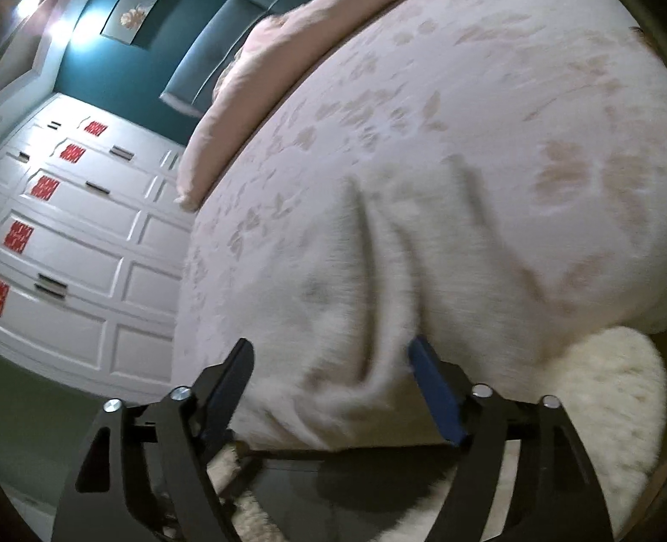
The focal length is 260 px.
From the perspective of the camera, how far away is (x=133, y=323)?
109.1 centimetres

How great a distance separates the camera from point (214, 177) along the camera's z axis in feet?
2.99

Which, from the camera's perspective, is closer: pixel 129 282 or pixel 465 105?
pixel 465 105

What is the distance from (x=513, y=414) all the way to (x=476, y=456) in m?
0.03

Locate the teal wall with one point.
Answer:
(118, 69)

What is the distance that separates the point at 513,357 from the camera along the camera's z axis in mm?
124

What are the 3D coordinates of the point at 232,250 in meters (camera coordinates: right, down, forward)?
(-0.209, -0.043, 0.510)

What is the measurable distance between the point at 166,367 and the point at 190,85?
1796mm

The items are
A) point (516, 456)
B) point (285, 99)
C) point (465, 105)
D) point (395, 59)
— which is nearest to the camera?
point (516, 456)

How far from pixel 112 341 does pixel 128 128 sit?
1.71 meters

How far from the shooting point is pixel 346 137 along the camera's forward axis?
33.5 centimetres

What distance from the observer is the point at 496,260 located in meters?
0.14

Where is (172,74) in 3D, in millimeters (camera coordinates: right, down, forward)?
(-1188, -1465, 1246)

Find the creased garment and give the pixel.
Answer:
[374, 270]

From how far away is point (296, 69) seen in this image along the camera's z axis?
0.64 meters

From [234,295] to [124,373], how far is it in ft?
3.76

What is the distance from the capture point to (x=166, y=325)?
4.061 ft

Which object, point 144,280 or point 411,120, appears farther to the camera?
point 144,280

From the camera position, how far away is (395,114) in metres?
0.27
